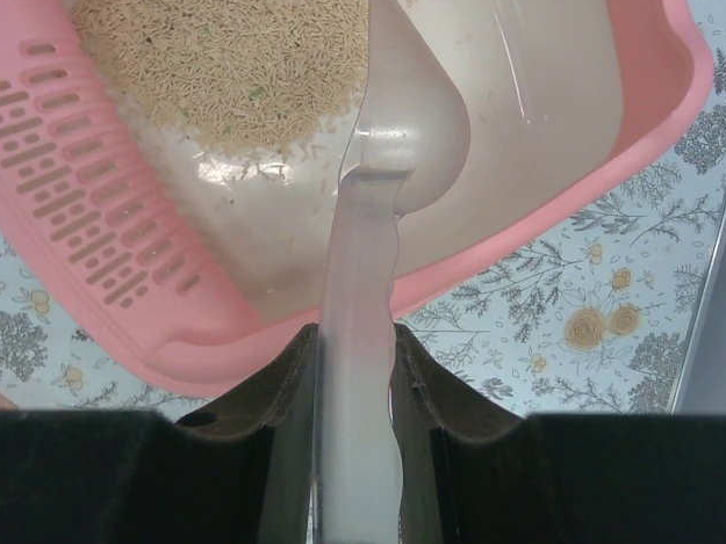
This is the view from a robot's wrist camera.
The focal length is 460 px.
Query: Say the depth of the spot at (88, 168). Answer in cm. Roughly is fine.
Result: Its depth is about 23 centimeters.
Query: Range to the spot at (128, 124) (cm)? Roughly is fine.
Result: The camera is 30 centimeters from the spot at (128, 124).
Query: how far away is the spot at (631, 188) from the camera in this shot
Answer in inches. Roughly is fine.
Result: Maybe 15 inches.
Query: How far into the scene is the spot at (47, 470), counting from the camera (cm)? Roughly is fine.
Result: It's roughly 3 centimeters from the lens.
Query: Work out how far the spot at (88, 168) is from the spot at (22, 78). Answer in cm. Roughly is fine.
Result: About 5 centimeters apart.
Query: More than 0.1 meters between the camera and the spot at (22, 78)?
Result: Yes.
